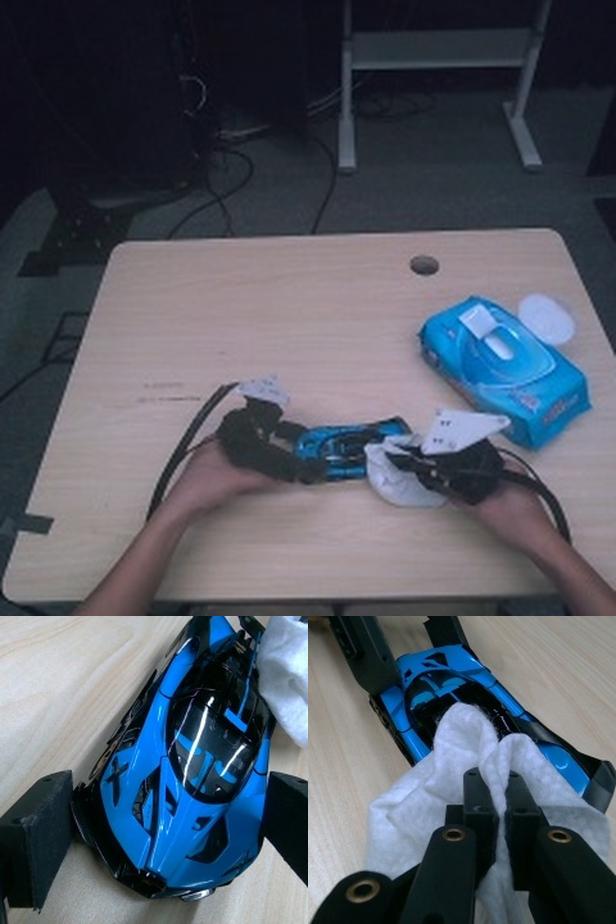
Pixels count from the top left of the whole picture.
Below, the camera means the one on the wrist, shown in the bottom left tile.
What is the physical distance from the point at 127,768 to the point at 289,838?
2.03 inches

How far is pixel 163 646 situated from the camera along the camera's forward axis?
0.574 feet

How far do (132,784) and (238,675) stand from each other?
0.204 ft

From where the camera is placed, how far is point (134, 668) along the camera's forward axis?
156 mm

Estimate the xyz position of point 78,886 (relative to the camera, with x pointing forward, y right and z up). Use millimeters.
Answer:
(96, -26, -41)

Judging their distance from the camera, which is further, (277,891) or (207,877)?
(277,891)

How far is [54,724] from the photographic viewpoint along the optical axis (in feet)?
0.40

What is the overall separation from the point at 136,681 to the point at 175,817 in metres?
0.09

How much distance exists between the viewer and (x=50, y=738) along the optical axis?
4.65 inches

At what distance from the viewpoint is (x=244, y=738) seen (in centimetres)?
10.0

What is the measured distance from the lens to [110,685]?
0.14 m

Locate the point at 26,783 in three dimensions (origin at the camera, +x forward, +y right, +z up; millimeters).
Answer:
(106, -49, -5)

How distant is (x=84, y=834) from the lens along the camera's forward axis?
8.6 centimetres

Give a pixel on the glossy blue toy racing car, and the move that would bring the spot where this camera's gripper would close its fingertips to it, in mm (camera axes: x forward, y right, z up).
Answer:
[194, 775], offset (-24, 7, 6)

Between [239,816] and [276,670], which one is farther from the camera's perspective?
[276,670]

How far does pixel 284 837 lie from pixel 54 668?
12.4 cm

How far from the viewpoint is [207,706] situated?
0.323ft
